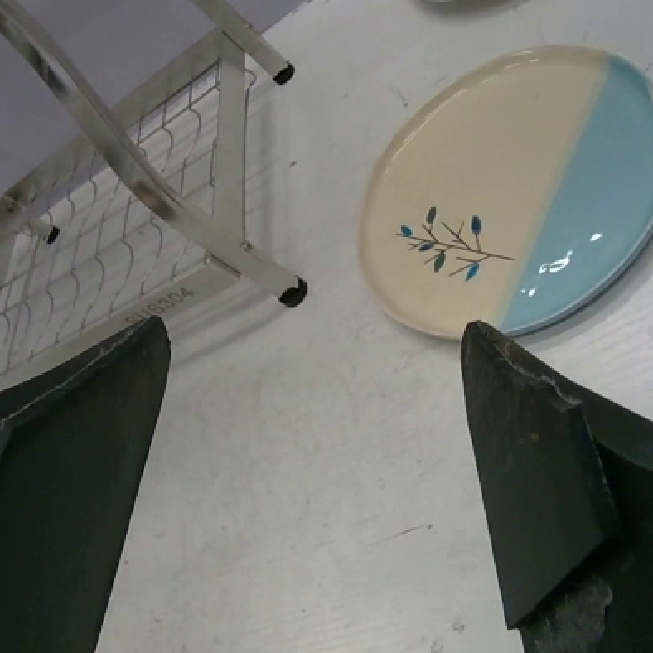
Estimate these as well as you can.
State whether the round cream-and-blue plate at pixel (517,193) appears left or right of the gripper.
The round cream-and-blue plate at pixel (517,193)? right.
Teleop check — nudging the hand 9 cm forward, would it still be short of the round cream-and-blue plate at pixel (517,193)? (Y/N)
Y
